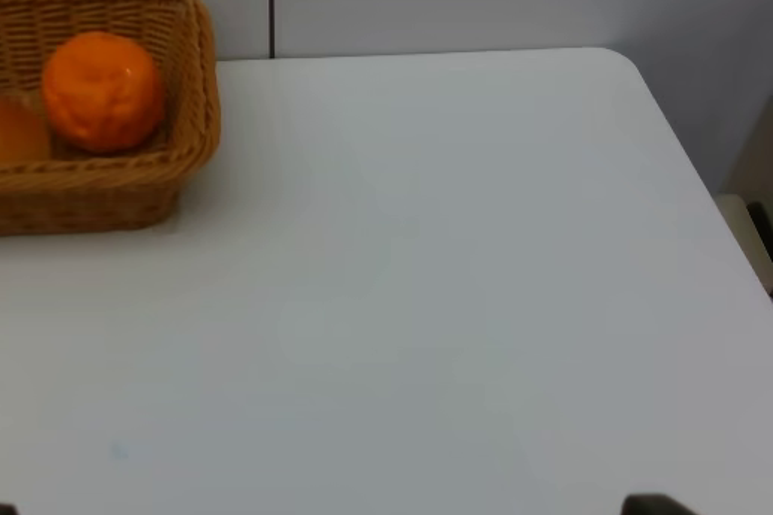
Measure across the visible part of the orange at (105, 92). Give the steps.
Actual size ≈ 7.1 cm
Endpoints: (44, 92), (163, 92)
Apparent size = 163 - 44 = 119 px
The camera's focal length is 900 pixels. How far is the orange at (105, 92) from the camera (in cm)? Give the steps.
Depth = focal length × actual size / apparent size = 900 × 7.1 / 119 = 53.7 cm
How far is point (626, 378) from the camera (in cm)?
47.4
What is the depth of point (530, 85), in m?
0.659
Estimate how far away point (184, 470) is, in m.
0.430
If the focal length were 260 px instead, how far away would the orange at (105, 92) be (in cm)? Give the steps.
Depth = focal length × actual size / apparent size = 260 × 7.1 / 119 = 15.5 cm
